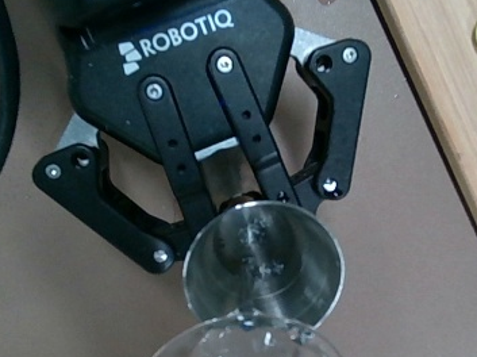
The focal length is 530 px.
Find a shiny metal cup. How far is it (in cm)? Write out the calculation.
Pixel: (266, 257)
Endpoints: (187, 257), (343, 267)
Size in pixels = √((343 − 187)² + (267 − 257)²) = 156 px
Real size ≈ 4.6 cm
Distance = focal length × real size / size in pixels = 530 × 4.6 / 156 = 15.6 cm
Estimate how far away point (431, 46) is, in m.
0.26
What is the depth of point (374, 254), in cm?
29.6
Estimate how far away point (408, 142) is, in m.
0.28
